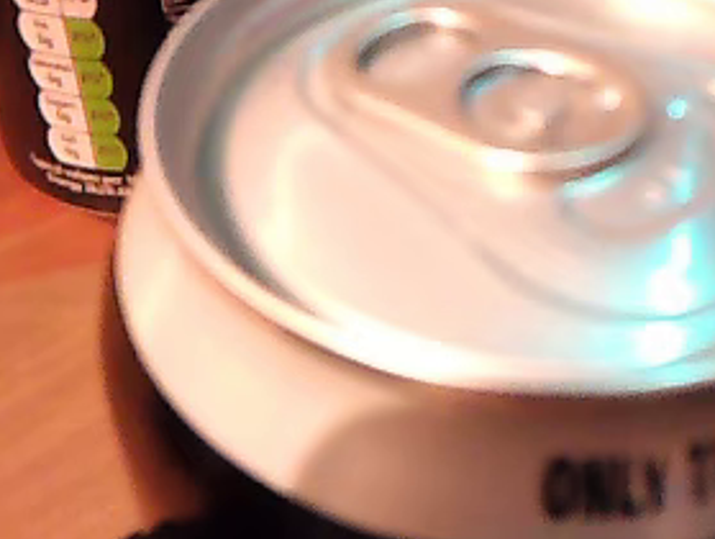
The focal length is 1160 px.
> Can you tell how far the spot at pixel (462, 309) is from the camera in millimeters?
about 62 mm
> Can you tell how far the spot at pixel (352, 378) is from the camera in millimeters?
about 62 mm
> Can you tell how far the spot at pixel (339, 239) is from the camera in millimeters?
about 66 mm
> Can you tell how far the spot at pixel (531, 91) is from the camera in millimeters?
about 75 mm
> Can you tell how far the spot at pixel (542, 278) is from the camera in millimeters?
about 63 mm
> Can you tell how far the spot at pixel (367, 411) is from the camera in millimeters?
about 61 mm
> Depth reading at the spot at pixel (413, 332) in millimeters?
about 61 mm
